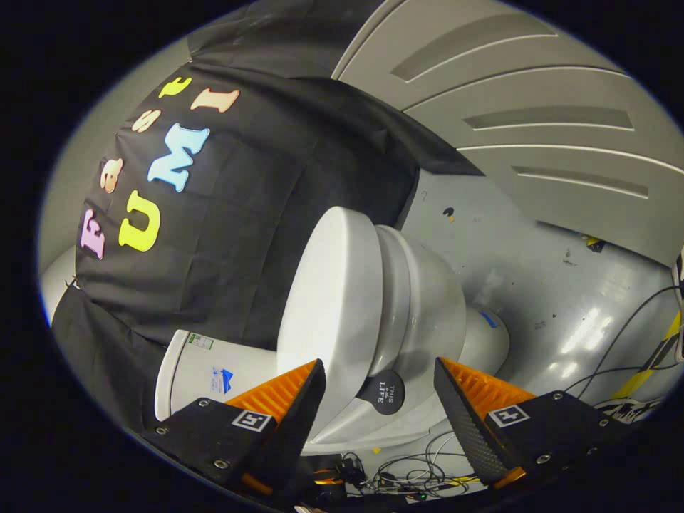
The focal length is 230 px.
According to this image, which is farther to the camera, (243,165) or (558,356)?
(243,165)

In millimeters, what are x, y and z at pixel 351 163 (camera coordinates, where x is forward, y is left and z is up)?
(1103, -33, 552)

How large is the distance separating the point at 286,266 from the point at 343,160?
67.1 cm

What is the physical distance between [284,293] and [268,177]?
658 millimetres

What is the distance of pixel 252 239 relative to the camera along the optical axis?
1.048m

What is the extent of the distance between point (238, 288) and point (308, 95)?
1.170 meters

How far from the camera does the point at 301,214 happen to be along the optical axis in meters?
1.088

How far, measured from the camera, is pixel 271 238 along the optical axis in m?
1.071

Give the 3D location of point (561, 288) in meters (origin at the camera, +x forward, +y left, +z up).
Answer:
(0.277, -0.407, -0.069)

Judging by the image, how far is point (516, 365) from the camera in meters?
0.298

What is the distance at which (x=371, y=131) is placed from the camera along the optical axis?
102.6 cm

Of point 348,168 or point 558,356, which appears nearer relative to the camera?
point 558,356

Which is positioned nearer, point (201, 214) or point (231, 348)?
point (231, 348)

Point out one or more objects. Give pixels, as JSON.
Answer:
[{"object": "seat", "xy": [404, 285]}, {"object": "grey panelled wall", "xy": [546, 121]}, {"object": "grey floor", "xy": [546, 285]}, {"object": "white tank", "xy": [204, 370]}, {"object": "round black sticker", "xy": [381, 392]}, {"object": "bowl", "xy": [446, 306]}]

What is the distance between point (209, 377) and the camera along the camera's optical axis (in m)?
0.389

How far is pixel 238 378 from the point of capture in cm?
42.9

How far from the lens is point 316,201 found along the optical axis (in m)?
1.097

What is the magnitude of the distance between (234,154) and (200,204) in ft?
1.057
